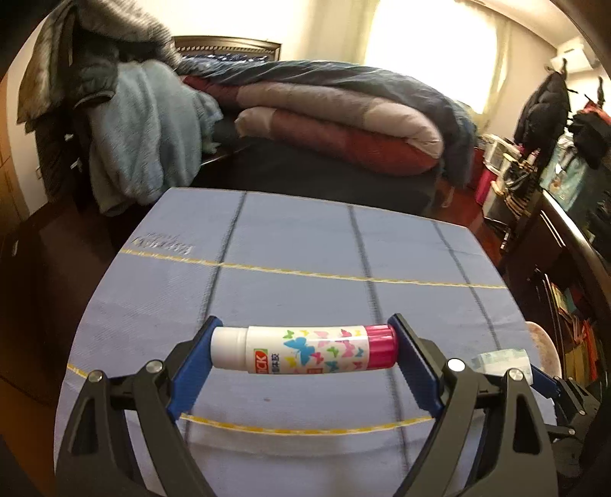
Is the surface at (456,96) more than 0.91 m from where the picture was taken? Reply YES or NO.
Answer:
YES
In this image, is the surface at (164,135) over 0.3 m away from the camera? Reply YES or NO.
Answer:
YES
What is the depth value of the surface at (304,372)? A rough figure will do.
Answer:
0.09 m
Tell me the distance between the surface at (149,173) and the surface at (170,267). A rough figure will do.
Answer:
0.28 m
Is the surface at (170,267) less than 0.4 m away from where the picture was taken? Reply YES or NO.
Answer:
YES
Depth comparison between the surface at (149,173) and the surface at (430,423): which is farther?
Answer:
the surface at (149,173)
